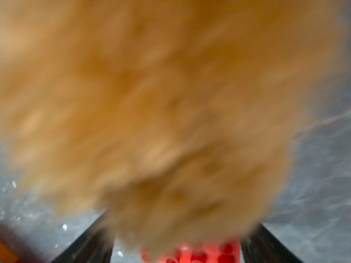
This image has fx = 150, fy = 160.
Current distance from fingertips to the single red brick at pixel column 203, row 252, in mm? 22
